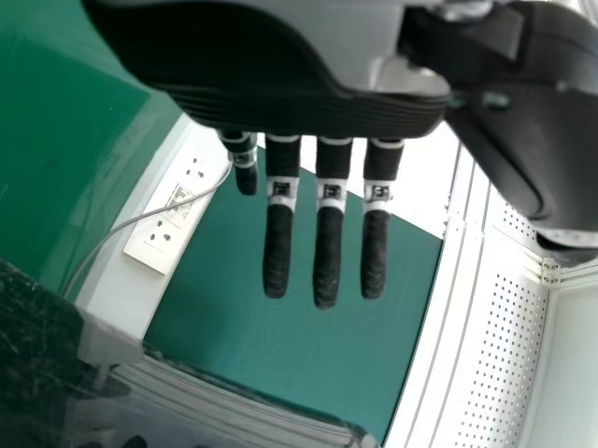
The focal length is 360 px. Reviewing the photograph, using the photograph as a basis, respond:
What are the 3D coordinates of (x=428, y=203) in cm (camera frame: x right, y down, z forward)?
(21.9, -2.0, 63.3)

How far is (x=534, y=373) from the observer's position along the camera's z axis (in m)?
0.584

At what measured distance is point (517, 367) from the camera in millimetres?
577

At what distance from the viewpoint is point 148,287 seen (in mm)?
442

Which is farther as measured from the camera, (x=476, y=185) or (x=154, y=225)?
(x=476, y=185)

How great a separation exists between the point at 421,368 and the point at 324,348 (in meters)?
0.168

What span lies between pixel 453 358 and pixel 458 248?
195 mm

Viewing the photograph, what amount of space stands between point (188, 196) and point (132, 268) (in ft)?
0.403

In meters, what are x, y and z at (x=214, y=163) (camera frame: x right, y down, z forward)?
(-0.132, -0.073, 0.509)

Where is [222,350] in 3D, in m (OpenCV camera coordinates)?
(-0.112, 0.184, 0.460)

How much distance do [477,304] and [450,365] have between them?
122mm

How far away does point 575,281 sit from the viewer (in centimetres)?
60.7

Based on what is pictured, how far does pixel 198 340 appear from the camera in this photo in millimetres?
454

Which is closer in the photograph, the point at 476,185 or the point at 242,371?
the point at 242,371

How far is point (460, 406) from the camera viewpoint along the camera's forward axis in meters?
0.526

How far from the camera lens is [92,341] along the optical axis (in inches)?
3.68

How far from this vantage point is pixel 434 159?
0.672 meters

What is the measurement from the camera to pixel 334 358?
0.504 m

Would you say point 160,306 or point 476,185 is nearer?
point 160,306

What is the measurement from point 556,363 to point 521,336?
97 mm
